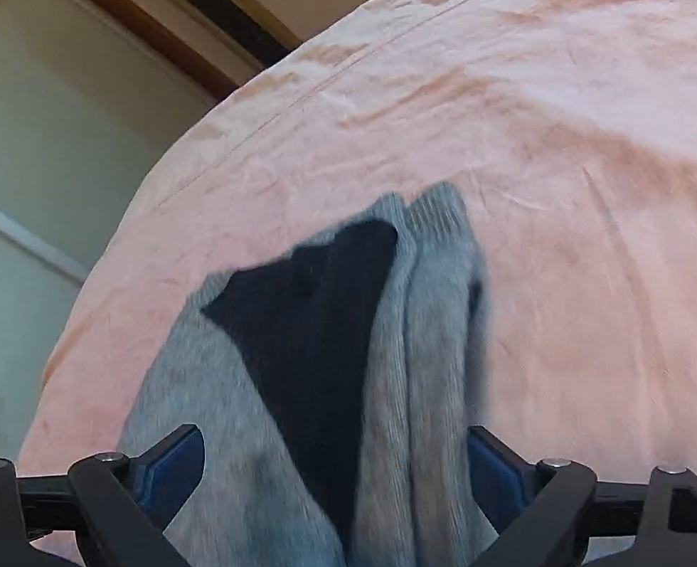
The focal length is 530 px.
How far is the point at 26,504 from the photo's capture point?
72mm

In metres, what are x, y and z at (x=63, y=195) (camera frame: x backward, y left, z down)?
(-1.007, 0.604, -0.194)

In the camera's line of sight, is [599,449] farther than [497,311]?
No

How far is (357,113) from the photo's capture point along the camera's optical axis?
14.72 inches

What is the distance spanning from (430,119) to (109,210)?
3.221ft

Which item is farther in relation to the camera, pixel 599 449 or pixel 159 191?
pixel 159 191

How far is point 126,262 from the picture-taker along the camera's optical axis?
590mm

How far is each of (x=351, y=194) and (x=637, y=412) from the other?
0.726 feet

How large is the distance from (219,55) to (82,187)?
1.957 feet

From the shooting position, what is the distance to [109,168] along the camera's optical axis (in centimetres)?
113.3

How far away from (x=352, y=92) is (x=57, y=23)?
1.181 metres

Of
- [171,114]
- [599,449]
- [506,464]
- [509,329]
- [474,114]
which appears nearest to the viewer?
[506,464]

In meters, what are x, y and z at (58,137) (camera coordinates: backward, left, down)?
(-1.041, 0.650, -0.338)

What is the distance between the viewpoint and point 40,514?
0.073 metres

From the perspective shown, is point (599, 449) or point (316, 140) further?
point (316, 140)

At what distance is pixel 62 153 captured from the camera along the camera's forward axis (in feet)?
3.409

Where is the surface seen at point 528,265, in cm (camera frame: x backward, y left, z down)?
(-19.7, -6.9, -0.8)

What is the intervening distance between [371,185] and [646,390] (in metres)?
0.207

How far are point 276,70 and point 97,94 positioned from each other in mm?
825

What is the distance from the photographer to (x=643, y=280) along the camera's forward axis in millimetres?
157

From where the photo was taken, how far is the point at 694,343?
0.133 meters

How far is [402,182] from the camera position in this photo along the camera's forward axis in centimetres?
28.9

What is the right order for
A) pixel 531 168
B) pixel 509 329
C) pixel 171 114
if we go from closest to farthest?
pixel 509 329, pixel 531 168, pixel 171 114
